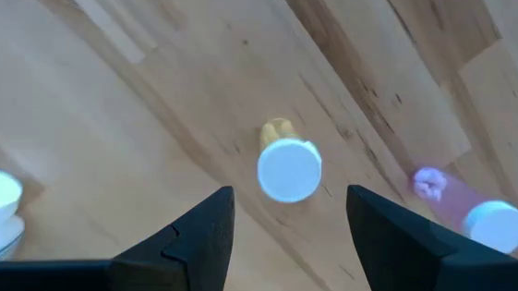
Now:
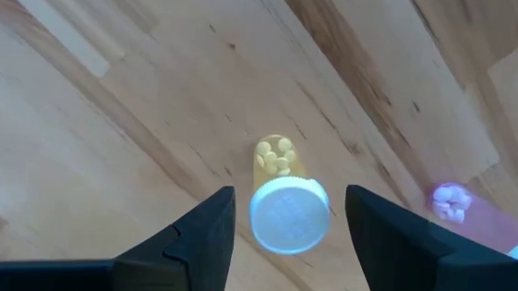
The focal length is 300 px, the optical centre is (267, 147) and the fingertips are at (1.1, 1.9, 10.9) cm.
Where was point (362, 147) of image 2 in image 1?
[353, 133]
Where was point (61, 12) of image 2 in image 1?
[107, 9]
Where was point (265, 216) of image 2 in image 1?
[268, 169]
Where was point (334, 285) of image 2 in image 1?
[329, 262]
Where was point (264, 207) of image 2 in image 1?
[270, 161]
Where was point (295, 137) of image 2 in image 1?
[296, 121]
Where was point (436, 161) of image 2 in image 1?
[417, 147]
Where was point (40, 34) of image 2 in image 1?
[88, 28]
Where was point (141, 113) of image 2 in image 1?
[168, 96]
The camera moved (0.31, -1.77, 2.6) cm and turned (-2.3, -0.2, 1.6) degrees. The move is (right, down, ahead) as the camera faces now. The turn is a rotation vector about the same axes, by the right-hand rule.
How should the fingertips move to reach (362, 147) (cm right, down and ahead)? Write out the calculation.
In image 1: (353, 133)
Lens distortion: small
Corrected for the turn = (353, 133) rotated by (2.3, 0.2, -1.6) degrees = (354, 118)
Shift in y = 118 - 147 = -29 px
Pixels from centre = 118 - 147 = -29 px
Depth = (focal length * move down - pixels from centre * move ahead) / shift = (300 * (-1.77) - (-29) * 2.6) / (-29) = (-531 - (-75.4)) / (-29) = -455.6 / (-29) = 15.7 cm
Right of the camera = (x - centre x) * depth / focal length = (362 - 267) * 15.7 / 300 = 5.0 cm
Down from the camera = (y - centre y) * depth / focal length = (147 - 147) * 15.7 / 300 = 0.0 cm
From the fingertips = (right, down, depth) - fingertips = (5.0, 0.0, 15.7) - (1.1, 1.9, 10.9) = (3.9, -1.9, 4.8) cm
Between the fingers? no
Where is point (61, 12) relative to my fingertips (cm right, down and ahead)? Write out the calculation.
In image 1: (107, 9)
Lens distortion: small
Corrected for the turn = (107, 9) rotated by (2.3, 0.2, -1.6) degrees = (101, -1)
Shift in x = 101 - 61 = 40 px
Pixels from centre = 101 - 267 = -166 px
Depth = (focal length * move right - pixels from centre * move ahead) / shift = (300 * 0.31 - (-166) * 2.6) / 40 = (93 - (-431.6)) / 40 = 524.6 / 40 = 13.1 cm
Right of the camera = (x - centre x) * depth / focal length = (61 - 267) * 13.1 / 300 = -9.0 cm
Down from the camera = (y - centre y) * depth / focal length = (12 - 147) * 13.1 / 300 = -5.9 cm
From the fingertips = (right, down, depth) - fingertips = (-9.0, -5.9, 13.1) - (1.1, 1.9, 10.9) = (-10.1, -7.8, 2.2) cm
Between the fingers? no
